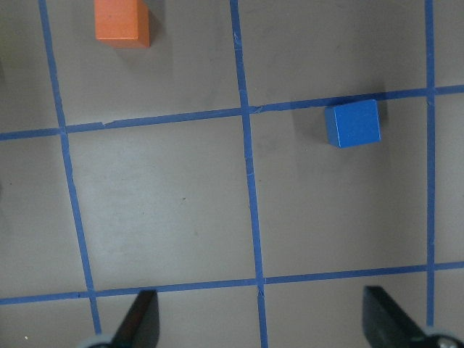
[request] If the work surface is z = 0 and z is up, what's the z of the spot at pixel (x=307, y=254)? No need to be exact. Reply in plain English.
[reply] Measured up from the work surface, the spot at pixel (x=307, y=254) is at 0 mm.
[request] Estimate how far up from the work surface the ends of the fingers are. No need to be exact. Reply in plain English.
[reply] To bring its tips level with the work surface, the hand must descend 297 mm.
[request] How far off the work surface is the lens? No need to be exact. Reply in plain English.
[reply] The camera is 445 mm above the work surface.
